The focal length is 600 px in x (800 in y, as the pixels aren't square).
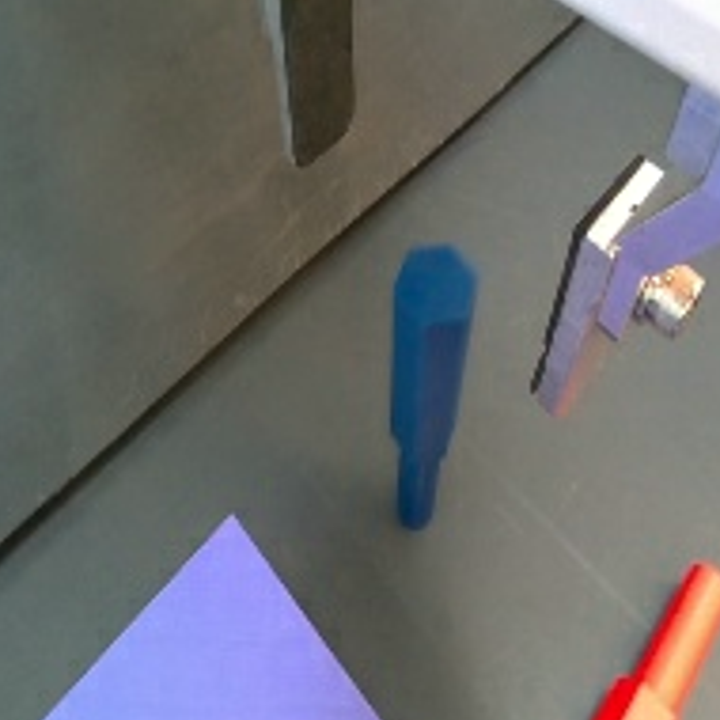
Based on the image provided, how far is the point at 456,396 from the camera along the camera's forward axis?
0.583 ft

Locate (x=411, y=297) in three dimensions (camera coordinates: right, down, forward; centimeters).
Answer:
(1.3, -1.2, 15.4)

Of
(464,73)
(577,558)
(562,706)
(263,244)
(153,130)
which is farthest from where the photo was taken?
(464,73)

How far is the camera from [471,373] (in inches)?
10.41

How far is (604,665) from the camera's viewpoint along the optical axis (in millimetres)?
207

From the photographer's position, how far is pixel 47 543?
0.766 ft

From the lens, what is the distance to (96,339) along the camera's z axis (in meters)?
0.238

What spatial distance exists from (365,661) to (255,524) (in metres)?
0.059

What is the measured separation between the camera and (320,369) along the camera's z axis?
26.8cm

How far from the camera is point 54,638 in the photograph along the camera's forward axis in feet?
0.711

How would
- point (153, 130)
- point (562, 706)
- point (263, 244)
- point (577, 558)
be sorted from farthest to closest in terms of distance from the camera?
1. point (263, 244)
2. point (153, 130)
3. point (577, 558)
4. point (562, 706)

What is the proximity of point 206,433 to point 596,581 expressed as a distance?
163 millimetres

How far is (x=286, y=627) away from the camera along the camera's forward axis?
0.162 meters

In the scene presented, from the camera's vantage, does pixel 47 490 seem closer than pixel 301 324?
Yes

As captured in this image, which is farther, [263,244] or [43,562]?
[263,244]

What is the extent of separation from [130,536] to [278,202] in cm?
12.5

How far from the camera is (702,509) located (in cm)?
23.2

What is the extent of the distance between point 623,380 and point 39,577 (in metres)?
0.247

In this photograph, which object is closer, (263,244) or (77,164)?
(77,164)

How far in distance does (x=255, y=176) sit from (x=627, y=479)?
188 mm

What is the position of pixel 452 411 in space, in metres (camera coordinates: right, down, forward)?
(0.029, 0.012, 0.182)

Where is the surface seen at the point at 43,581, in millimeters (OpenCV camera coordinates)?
(-118, 62, 227)

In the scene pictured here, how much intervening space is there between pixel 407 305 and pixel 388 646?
0.344 ft
